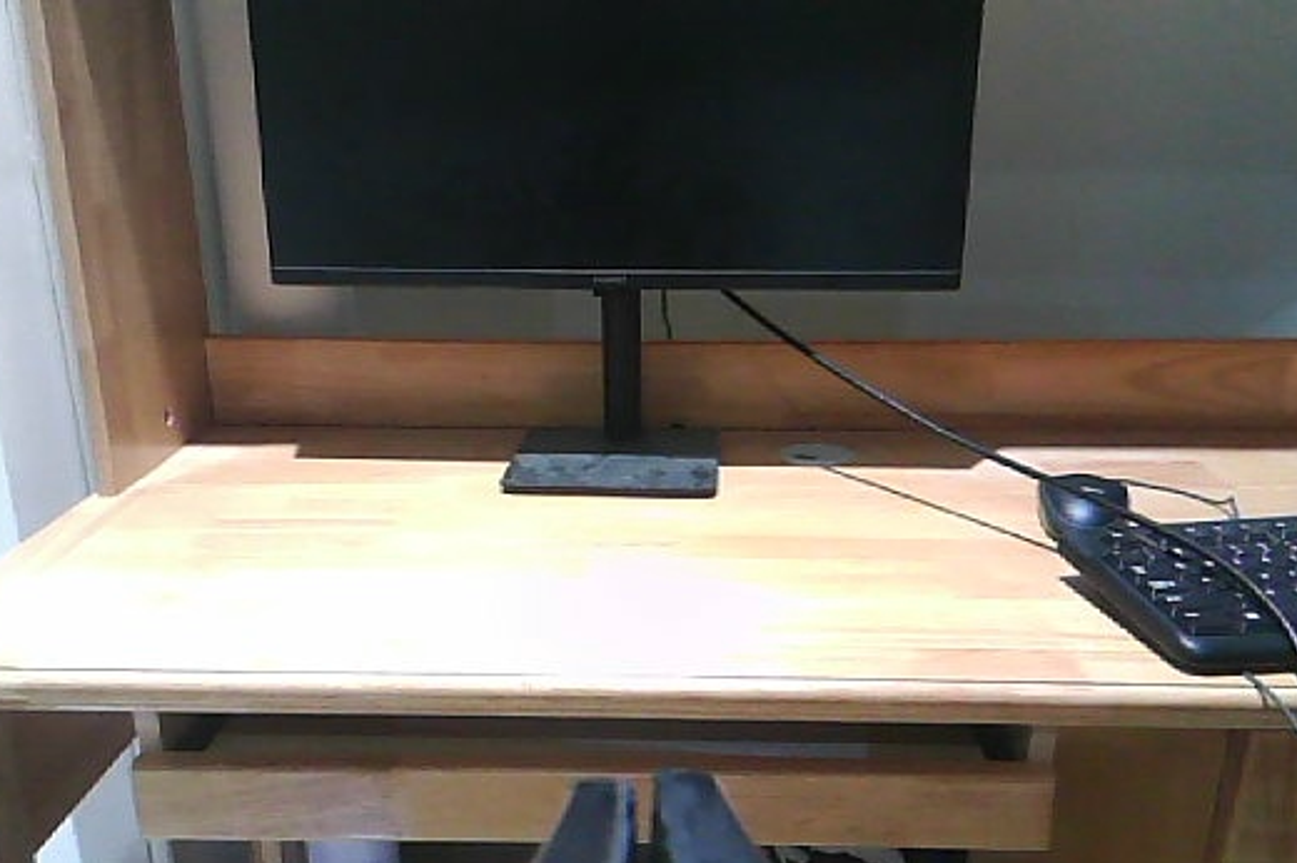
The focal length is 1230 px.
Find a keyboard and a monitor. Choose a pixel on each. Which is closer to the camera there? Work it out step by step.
Keyboard: pixel (1278, 582), depth ~ 73.0 cm
Monitor: pixel (612, 138), depth ~ 93.0 cm
Comparison: 73.0 < 93.0
Answer: keyboard
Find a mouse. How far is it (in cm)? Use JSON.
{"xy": [1083, 500], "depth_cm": 87.1}
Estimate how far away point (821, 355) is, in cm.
110.2
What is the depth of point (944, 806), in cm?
70.8
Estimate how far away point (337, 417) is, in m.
1.153
